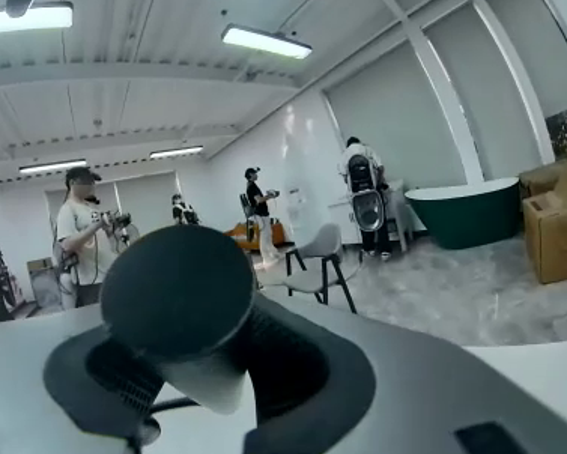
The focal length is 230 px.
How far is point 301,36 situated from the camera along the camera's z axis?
2.330 m

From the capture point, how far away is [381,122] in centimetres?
321.5

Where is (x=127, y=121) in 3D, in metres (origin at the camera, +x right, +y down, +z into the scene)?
(-2.469, -1.675, 2.817)

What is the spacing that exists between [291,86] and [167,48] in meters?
2.131

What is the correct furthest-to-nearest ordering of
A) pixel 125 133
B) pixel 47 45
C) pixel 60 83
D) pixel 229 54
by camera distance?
1. pixel 125 133
2. pixel 229 54
3. pixel 60 83
4. pixel 47 45

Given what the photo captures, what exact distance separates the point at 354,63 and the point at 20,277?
786.8 centimetres

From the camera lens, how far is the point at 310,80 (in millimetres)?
3288

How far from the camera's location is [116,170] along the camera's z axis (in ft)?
13.952

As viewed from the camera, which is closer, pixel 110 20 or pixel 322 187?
pixel 110 20

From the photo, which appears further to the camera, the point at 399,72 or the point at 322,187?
the point at 322,187

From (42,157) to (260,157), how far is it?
4267mm

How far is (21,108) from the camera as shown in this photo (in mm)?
1326

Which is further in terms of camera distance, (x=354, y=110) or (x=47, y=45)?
(x=354, y=110)

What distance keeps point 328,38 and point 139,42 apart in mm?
2444

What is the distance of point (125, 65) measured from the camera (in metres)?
1.586

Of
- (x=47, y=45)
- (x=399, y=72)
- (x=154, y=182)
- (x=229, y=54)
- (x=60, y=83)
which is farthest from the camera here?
(x=154, y=182)

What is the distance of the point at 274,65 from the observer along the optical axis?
2.843 m

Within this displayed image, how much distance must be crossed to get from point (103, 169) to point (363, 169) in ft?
17.324

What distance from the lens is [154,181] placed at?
4961mm

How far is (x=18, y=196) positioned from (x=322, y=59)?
688.0 centimetres

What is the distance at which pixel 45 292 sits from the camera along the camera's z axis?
329.7 cm

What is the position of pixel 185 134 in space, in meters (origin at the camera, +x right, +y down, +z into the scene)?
(-1.924, -1.858, 4.046)

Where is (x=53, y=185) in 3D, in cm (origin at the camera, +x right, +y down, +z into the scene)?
(-526.9, -73.7, 352.7)
